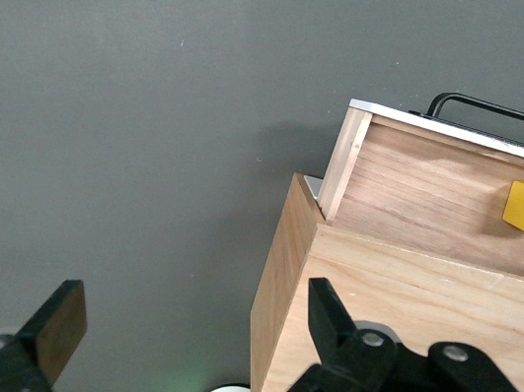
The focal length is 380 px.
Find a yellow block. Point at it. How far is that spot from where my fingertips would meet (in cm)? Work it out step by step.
Where the fingertips would meet: pixel (198, 304), depth ≈ 16.4 cm
Yellow block: pixel (520, 205), depth ≈ 42.7 cm
Ahead = object depth - fingertip depth = 42.7 - 16.4 = 26.3 cm
Right of the fingertips ≈ 34.6 cm
Down from the fingertips ≈ -1.1 cm
Distance = sqrt(ahead^2 + right^2 + down^2) = sqrt(26.3^2 + 34.6^2 + (-1.1)^2) = 43.5 cm
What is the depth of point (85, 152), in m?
0.602
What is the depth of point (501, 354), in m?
0.393
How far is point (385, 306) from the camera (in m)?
0.391
